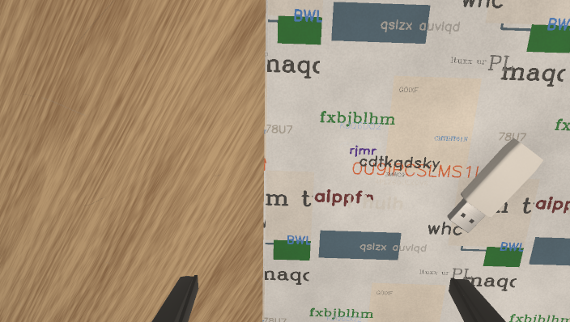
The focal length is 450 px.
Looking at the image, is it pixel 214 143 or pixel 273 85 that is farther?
pixel 214 143

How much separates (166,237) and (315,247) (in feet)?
0.255

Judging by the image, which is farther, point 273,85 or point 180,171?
point 180,171

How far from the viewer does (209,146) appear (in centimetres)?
21.6

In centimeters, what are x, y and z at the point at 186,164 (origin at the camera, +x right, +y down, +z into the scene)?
(-4.8, 0.2, 21.9)

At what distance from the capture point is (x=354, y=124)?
20.0 centimetres

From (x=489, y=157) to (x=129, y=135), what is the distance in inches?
6.65

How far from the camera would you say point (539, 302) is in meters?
0.229

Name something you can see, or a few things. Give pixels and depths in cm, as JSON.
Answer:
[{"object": "book", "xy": [419, 129], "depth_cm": 20.0}, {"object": "USB stick", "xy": [495, 184], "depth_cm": 19.9}]

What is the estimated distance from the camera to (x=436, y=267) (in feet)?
0.734

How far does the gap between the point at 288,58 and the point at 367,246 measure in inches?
3.92

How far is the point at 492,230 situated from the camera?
216 millimetres

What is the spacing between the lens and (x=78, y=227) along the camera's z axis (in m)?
0.232

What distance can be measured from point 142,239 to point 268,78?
0.110 m

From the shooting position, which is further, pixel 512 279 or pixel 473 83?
pixel 512 279

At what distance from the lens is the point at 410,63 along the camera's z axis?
0.623ft

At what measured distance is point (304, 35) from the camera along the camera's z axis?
0.614ft

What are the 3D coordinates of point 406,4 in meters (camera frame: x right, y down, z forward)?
(0.050, -0.064, 0.182)
